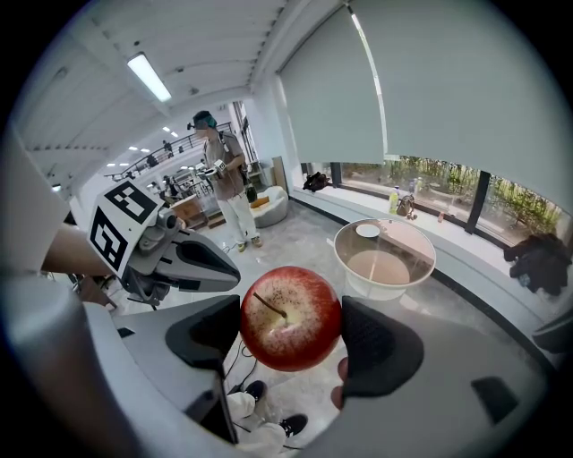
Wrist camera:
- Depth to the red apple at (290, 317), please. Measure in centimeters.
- 6.8 cm
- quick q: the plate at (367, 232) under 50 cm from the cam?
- No
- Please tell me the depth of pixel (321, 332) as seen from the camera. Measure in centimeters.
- 6.4 cm
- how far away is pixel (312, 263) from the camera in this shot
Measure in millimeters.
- 1479 mm
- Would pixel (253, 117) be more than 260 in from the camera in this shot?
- No
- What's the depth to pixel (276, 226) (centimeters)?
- 237.0 cm
